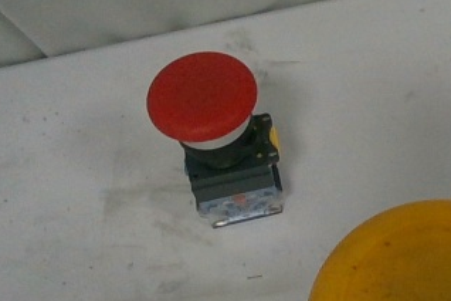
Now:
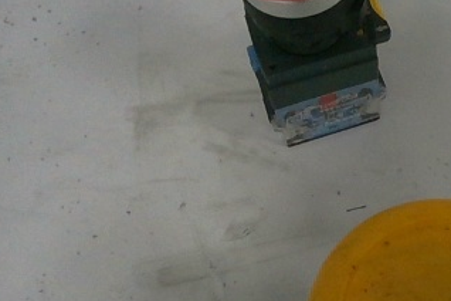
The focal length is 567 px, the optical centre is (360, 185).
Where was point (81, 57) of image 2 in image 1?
[74, 149]
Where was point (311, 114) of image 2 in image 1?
[227, 207]
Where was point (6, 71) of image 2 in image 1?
[18, 156]
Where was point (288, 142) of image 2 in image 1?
[213, 225]
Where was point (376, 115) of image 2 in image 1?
[279, 209]
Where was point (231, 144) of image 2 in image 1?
[173, 222]
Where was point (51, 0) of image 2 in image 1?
[59, 105]
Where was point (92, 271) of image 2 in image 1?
out of view
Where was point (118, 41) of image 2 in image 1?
[103, 140]
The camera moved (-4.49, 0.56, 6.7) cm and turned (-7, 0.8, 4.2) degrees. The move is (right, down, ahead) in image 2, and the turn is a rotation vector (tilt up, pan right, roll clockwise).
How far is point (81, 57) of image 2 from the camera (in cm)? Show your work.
Same point in image 1: (74, 149)
Lens distortion: small
Corrected for the turn = (74, 149) rotated by (7, -0.8, -4.2) degrees = (56, 100)
Parallax in y = 100 - 57 = 43 px
Pixels from centre = 100 - 185 = -85 px
Depth = (focal length · move down - pixels from centre · move ahead) / parallax = (567 · 0.56 - (-85) · 6.7) / 43 = (317.52 - (-569.5)) / 43 = 887.02 / 43 = 20.6 cm
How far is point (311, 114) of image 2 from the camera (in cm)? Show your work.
Same point in image 1: (227, 207)
Lens distortion: small
Corrected for the turn = (227, 207) rotated by (7, -0.8, -4.2) degrees = (218, 148)
Parallax in x = 218 - 311 = -93 px
Pixels from centre = 218 - 360 = -142 px
Depth = (focal length · move right - pixels from centre · move ahead) / parallax = (567 · (-4.49) - (-142) · 6.7) / (-93) = (-2545.83 - (-951.4)) / (-93) = -1594.43 / (-93) = 17.1 cm
